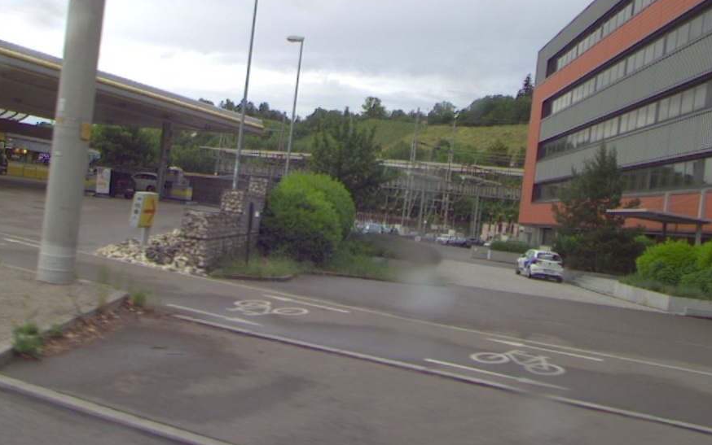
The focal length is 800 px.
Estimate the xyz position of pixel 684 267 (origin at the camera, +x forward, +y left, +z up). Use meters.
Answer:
(34.10, -13.15, -1.75)

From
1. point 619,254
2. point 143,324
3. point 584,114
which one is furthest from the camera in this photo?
point 584,114

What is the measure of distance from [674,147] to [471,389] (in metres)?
42.2

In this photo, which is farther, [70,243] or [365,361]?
[70,243]

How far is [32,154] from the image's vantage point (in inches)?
2447

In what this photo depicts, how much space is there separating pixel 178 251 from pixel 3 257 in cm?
332

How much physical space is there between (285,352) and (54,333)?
7.79 feet

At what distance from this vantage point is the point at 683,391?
9103 millimetres

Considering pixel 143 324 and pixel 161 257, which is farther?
pixel 161 257

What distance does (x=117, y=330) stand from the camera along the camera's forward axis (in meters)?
8.45

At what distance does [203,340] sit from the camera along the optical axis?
8.59 meters

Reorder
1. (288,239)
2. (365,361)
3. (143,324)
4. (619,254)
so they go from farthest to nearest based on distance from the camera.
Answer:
(619,254) > (288,239) > (143,324) > (365,361)

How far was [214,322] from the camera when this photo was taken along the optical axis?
952cm

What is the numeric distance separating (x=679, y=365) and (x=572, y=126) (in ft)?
201

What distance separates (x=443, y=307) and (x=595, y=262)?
3073cm

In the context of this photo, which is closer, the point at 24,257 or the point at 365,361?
the point at 365,361

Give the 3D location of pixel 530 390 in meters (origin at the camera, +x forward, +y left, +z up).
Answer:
(8.05, -1.67, -1.57)

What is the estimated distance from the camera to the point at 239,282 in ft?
48.3

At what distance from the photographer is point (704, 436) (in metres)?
7.21

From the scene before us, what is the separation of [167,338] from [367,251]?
19.8m

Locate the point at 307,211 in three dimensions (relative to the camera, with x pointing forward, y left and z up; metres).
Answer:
(23.50, 1.47, 0.33)

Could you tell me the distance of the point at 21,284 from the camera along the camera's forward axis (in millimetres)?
9621

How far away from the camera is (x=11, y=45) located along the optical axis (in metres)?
32.2
